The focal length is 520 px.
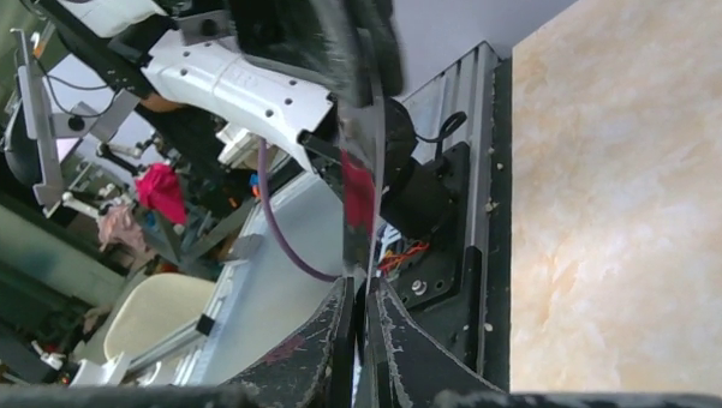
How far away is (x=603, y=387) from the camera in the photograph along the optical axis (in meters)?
0.28

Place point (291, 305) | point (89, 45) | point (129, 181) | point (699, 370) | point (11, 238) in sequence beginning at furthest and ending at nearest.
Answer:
point (11, 238)
point (129, 181)
point (291, 305)
point (89, 45)
point (699, 370)

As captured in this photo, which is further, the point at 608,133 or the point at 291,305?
the point at 291,305

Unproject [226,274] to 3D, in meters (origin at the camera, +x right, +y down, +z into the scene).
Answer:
(-0.230, 0.121, 0.897)

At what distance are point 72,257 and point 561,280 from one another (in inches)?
224.67

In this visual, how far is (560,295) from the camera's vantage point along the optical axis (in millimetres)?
340

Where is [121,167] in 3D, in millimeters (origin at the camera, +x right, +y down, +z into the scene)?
(-1385, -212, 3051)

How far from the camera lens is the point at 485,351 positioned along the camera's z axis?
37.1 centimetres

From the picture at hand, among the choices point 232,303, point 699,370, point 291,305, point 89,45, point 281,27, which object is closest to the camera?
point 281,27

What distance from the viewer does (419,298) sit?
444mm

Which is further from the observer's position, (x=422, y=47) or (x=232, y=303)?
(x=232, y=303)

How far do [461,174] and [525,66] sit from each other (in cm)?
15.8

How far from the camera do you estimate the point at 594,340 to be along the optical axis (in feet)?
0.99

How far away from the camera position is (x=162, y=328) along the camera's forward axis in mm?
1462

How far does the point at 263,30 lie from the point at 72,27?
382 millimetres

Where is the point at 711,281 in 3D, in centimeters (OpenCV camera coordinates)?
(18.7, 4.1, 26.8)

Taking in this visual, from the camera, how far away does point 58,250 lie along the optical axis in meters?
5.09

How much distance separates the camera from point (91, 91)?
814 millimetres

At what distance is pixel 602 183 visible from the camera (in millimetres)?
374

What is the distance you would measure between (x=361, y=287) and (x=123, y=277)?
6.00m

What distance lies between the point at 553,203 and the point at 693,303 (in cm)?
14.6

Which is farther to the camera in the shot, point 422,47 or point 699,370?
point 422,47

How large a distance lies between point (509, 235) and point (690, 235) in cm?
15.0
